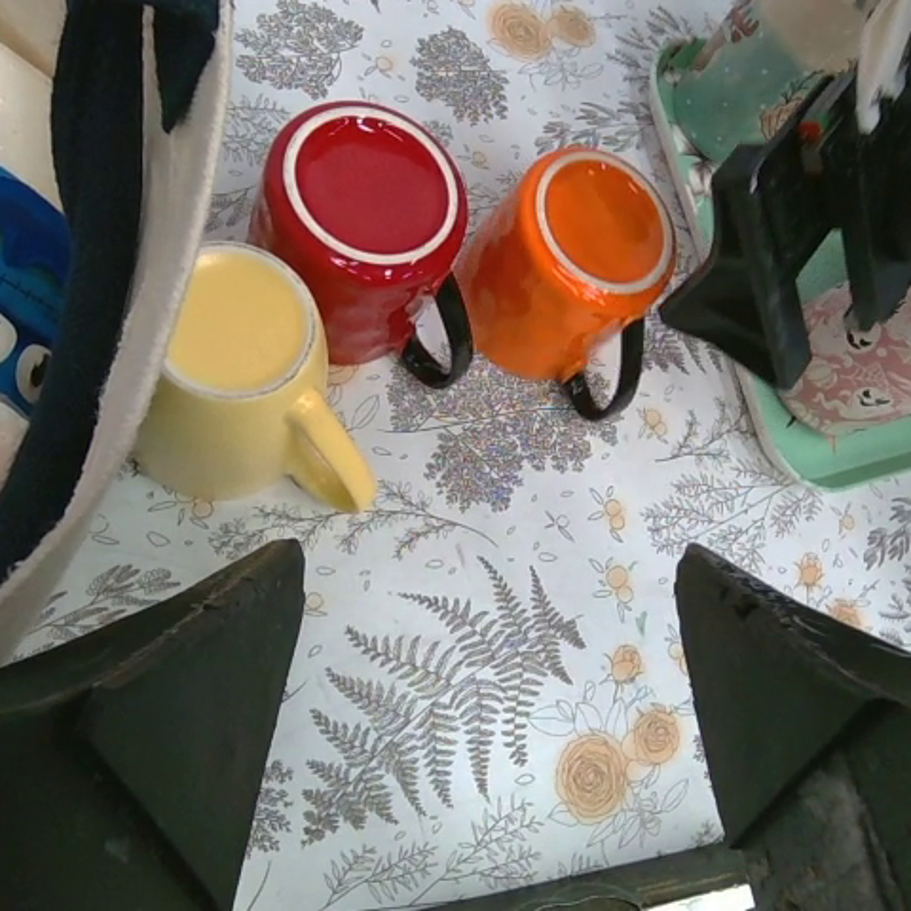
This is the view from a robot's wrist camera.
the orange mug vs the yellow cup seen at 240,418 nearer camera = yellow cup
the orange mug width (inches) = 3.5
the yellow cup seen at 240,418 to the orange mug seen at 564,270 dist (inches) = 6.0
